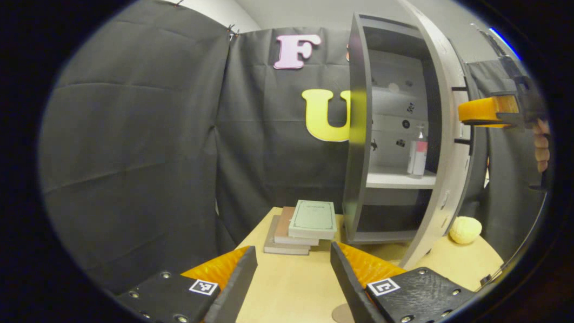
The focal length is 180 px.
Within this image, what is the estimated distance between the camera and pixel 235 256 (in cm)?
12.1

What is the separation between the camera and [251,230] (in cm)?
103.9

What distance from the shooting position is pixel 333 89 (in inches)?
33.89

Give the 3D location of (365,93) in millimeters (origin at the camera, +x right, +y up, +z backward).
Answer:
(204, 203, -385)

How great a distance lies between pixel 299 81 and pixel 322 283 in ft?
3.550

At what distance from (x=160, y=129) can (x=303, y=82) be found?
31.63 inches

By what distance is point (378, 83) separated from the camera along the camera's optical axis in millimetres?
626

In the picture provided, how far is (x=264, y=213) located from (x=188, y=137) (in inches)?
26.45

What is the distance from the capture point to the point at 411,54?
496 mm

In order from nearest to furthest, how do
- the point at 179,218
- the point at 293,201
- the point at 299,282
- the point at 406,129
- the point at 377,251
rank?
the point at 299,282 < the point at 377,251 < the point at 406,129 < the point at 179,218 < the point at 293,201

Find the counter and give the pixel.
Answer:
(289, 299)

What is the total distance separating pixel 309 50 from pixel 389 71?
0.533 meters

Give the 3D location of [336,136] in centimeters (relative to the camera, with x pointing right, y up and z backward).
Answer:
(25.7, 15.1, -86.5)

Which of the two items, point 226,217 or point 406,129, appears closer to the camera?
point 406,129

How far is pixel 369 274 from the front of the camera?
8.4cm

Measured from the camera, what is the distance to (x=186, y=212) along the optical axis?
76.3 cm

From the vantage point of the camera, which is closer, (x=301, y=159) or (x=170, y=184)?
(x=170, y=184)

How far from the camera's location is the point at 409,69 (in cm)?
56.0
